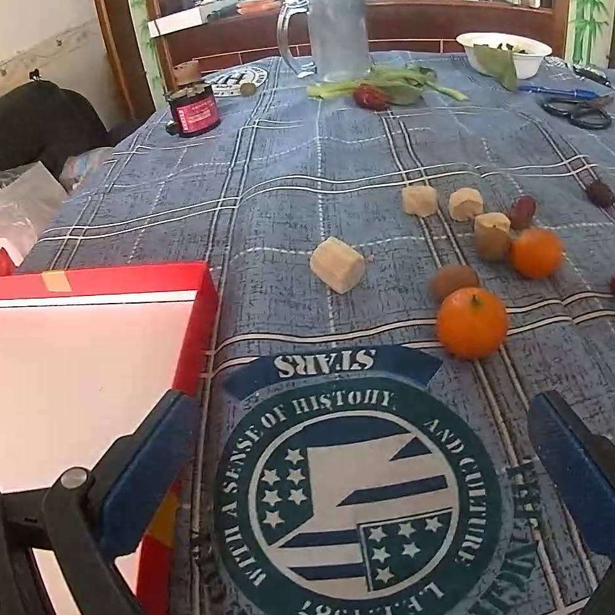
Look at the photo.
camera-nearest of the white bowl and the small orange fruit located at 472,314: The small orange fruit
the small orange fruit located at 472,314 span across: 3.3 cm
